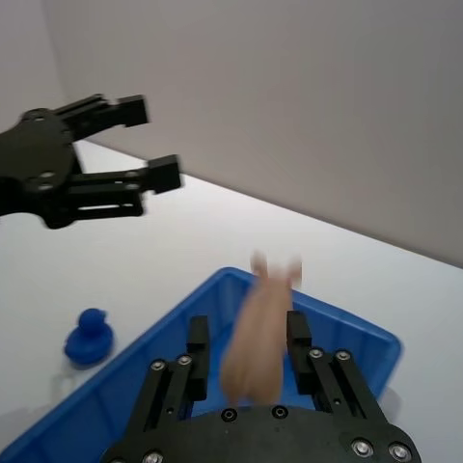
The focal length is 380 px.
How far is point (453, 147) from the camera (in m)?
0.427
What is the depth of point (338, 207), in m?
0.562
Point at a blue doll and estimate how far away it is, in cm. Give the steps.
Pixel: (89, 335)
Endpoints: (77, 366), (106, 314)
Span in pixels = √((106 − 77)² + (366 − 314)²) = 60 px
True span ≈ 5.5 cm
Distance from the camera = focal length × true span / span in pixels = 380 × 5.5 / 60 = 34.8 cm
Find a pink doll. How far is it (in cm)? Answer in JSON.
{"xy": [258, 337], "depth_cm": 16.4}
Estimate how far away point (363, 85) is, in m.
0.461
